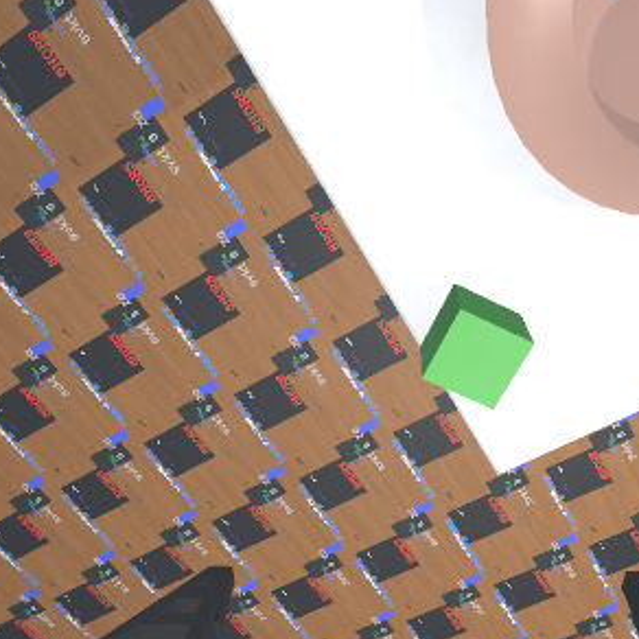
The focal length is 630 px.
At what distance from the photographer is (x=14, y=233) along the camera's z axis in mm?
1005

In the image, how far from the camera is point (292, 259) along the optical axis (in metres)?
0.962

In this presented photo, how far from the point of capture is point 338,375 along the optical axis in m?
1.020

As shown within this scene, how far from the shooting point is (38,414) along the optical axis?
111.7 cm

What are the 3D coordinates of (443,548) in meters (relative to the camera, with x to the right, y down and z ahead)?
(0.228, 0.420, 1.118)

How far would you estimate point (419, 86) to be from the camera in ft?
0.924

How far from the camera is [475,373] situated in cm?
28.5

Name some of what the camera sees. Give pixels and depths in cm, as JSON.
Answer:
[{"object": "block", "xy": [475, 346], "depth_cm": 28.0}]

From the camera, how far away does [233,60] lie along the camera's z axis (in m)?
0.876

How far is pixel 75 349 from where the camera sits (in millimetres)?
1063

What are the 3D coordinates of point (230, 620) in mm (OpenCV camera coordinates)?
(-171, 595, 1240)
